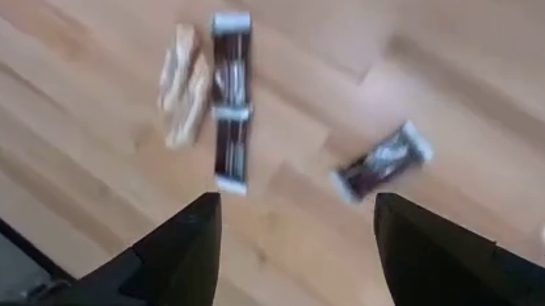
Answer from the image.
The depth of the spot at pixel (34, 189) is 471 millimetres.
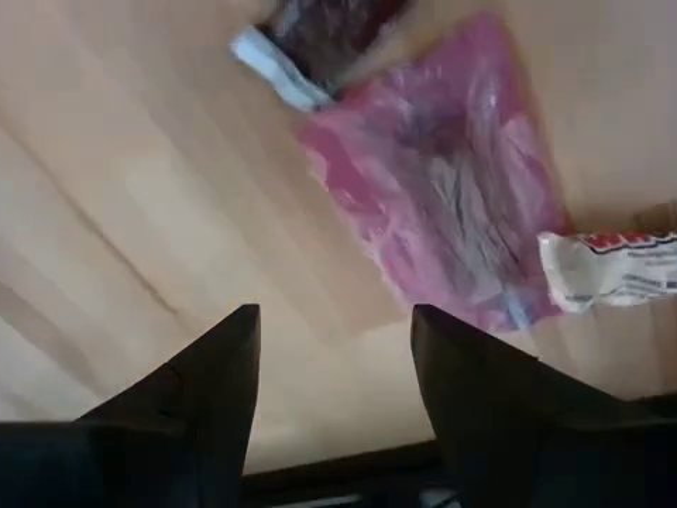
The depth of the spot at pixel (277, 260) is 171 millimetres.
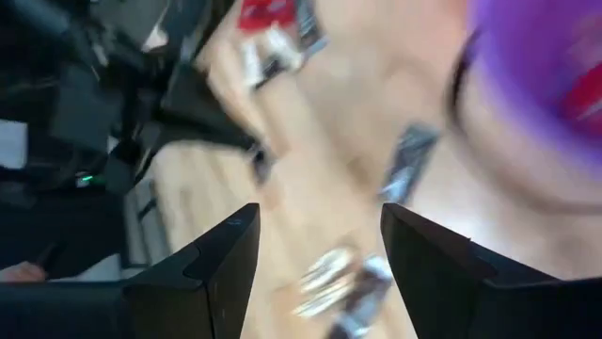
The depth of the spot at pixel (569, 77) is 219 millimetres.
